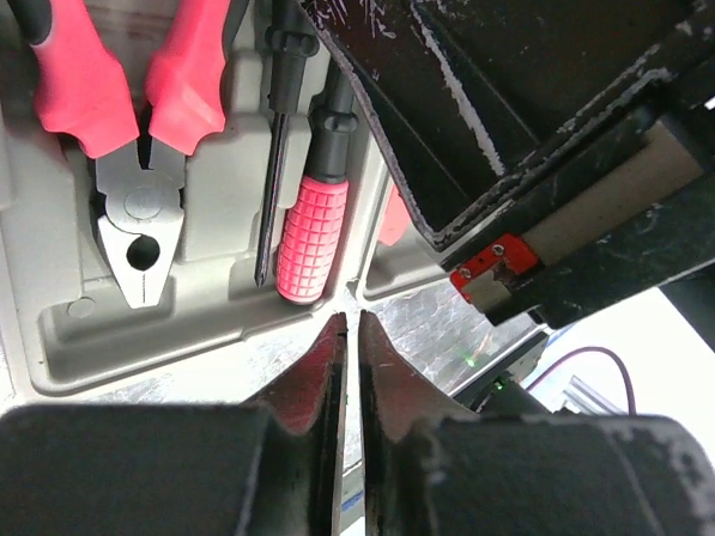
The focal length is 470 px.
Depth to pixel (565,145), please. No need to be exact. 75 mm.
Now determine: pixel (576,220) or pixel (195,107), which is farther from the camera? Pixel (195,107).
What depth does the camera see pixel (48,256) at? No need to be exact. 122 mm.
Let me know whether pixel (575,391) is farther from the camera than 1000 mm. No.
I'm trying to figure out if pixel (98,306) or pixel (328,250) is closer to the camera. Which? Pixel (98,306).
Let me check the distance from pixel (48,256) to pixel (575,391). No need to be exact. 812 mm.
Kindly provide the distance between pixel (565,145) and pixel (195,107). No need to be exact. 92 mm.
